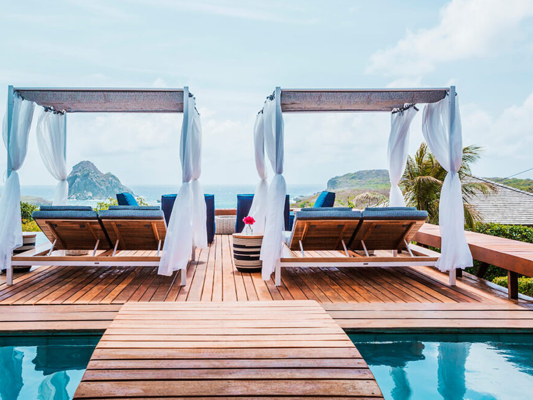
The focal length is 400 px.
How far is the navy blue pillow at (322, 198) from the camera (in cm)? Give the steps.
Edge pixels: (315, 201), (334, 201)
True size ≈ 29.4 cm
Apparent size = 334 - 315 = 19 px
Depth = focal length × true size / apparent size = 400 × 29.4 / 19 = 618.9 cm
